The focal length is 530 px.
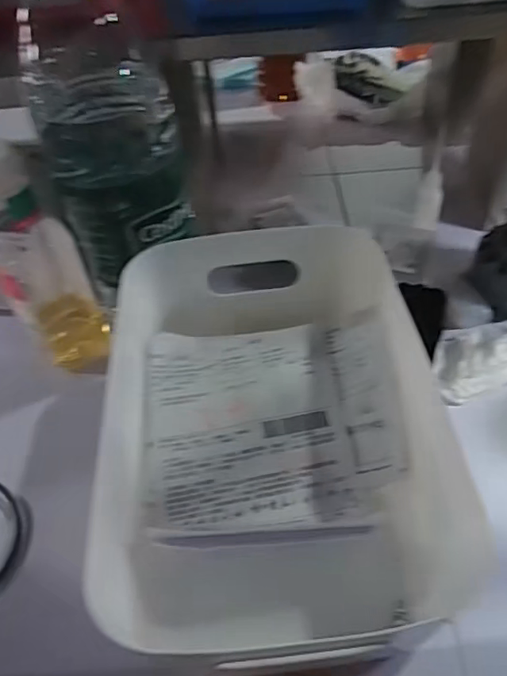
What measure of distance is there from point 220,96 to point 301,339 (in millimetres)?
576

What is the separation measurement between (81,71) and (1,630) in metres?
0.38

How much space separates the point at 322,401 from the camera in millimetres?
412

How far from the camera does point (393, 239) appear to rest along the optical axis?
55.8 cm

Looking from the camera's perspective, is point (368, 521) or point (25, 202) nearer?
point (368, 521)

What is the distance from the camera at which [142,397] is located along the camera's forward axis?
1.350 ft

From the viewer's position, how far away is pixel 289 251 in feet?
1.47

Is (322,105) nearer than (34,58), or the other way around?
(34,58)

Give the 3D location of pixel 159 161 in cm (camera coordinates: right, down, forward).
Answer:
(-6.9, -13.0, 39.7)

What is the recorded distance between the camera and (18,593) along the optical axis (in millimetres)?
365

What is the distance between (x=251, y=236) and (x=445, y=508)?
10.10 inches

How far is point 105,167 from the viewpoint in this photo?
387mm

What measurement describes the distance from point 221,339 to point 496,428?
0.769 ft

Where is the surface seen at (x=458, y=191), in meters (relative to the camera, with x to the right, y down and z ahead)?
(0.252, -0.179, 0.651)

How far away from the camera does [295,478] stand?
37.9 centimetres

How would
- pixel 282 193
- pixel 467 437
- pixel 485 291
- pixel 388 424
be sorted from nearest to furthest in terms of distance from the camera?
1. pixel 388 424
2. pixel 467 437
3. pixel 485 291
4. pixel 282 193

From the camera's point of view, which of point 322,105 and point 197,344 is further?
point 322,105

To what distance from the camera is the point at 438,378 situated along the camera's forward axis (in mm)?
451

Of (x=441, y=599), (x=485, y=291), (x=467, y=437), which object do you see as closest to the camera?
(x=441, y=599)

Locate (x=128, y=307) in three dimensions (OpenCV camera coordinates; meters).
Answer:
(-0.092, -0.022, 0.389)

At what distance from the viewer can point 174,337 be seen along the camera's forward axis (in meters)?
0.44

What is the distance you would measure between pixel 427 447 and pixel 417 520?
50 mm

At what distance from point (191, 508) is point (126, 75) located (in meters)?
0.30
